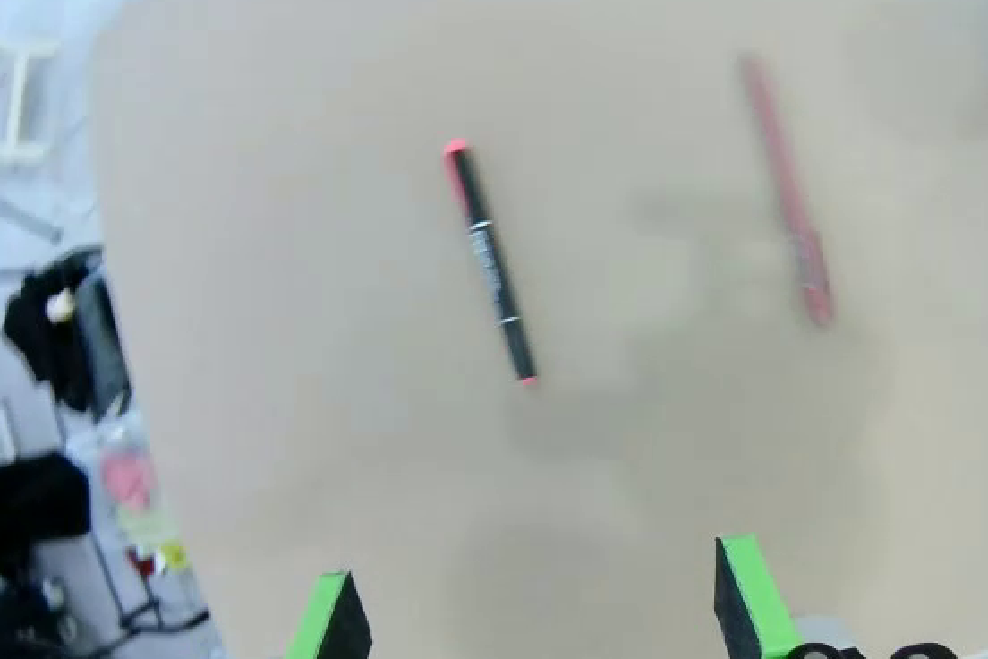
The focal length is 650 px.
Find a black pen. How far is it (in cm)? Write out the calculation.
Pixel: (457, 154)
Endpoints: (453, 140), (526, 382)
Size in the image = sqrt((526 - 453)**2 + (382 - 140)**2) = 253 px
Actual size ~ 13.6 cm
Depth = focal length * actual size / size in the image = 650 * 13.6 / 253 = 34.9 cm
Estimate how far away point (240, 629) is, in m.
0.45
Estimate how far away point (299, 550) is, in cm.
41.2
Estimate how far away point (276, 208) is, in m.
0.38
